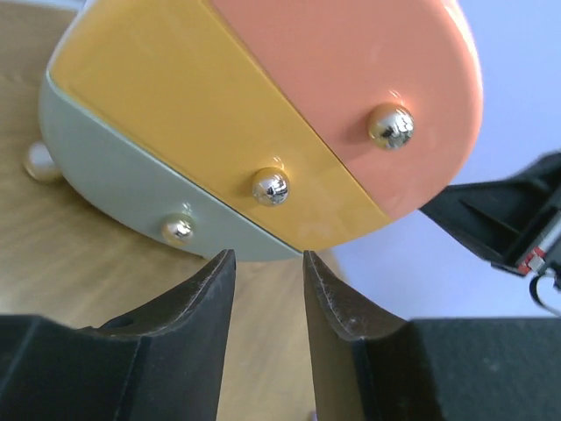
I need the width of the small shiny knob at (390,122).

2.2 centimeters

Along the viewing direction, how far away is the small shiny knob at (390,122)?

16.8 centimeters

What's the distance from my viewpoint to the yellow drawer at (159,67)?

14.8 centimeters

